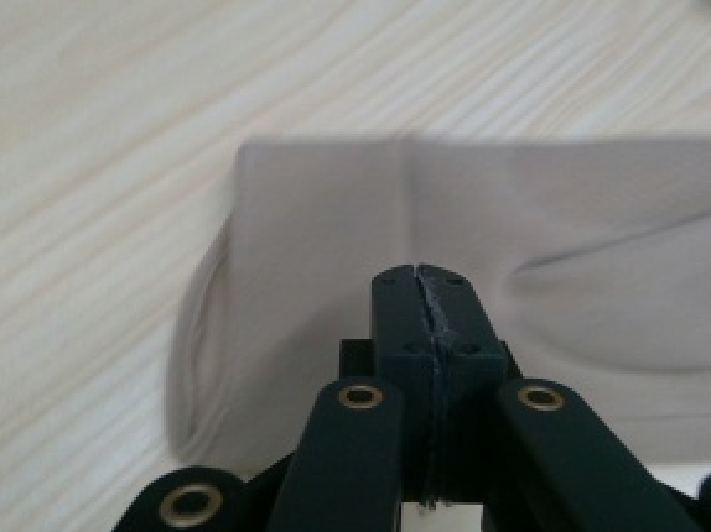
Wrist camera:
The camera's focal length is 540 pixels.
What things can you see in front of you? I can see a folded light greyish cloth on a pale wood-grain surface, with my black gripper in front of it.
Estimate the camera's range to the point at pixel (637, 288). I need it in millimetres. approx. 126 millimeters
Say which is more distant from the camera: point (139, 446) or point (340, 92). point (340, 92)
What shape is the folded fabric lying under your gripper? It is roughly rectangular, with a rounded fold bulging out on the left side.
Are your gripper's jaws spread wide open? No, they are closed together.
